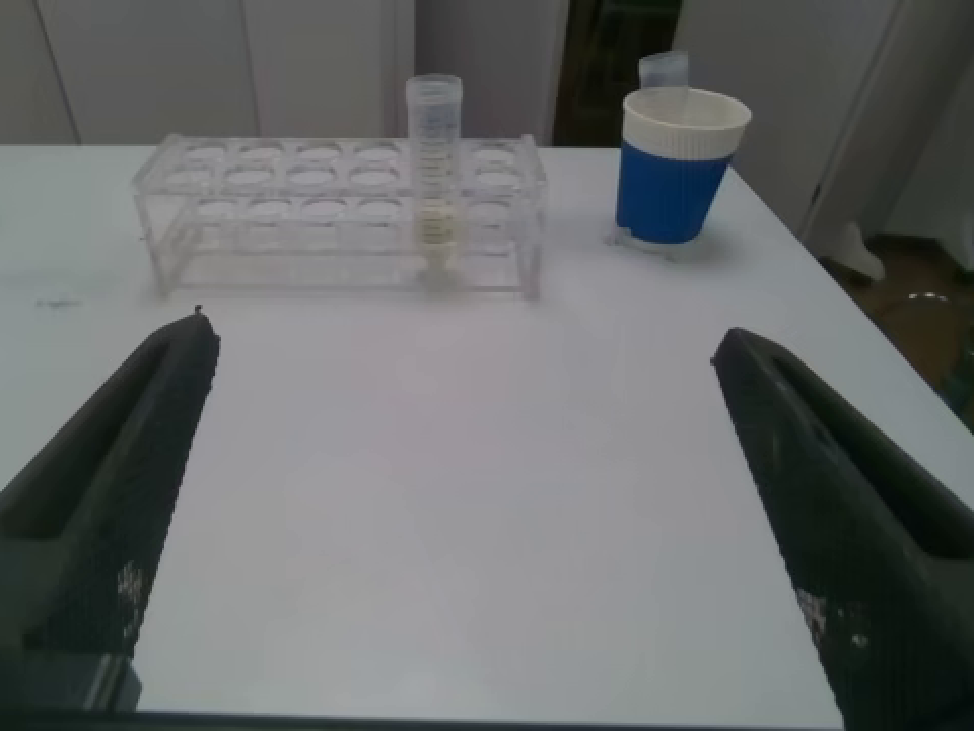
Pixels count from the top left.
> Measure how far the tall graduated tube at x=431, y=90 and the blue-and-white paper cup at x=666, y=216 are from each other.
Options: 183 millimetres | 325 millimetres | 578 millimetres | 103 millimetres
183 millimetres
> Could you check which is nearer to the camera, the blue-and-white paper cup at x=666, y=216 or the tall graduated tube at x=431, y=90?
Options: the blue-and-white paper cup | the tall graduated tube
the tall graduated tube
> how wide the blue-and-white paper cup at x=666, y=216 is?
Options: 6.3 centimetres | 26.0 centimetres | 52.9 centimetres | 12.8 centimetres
6.3 centimetres
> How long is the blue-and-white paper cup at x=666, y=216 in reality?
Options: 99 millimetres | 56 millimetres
99 millimetres
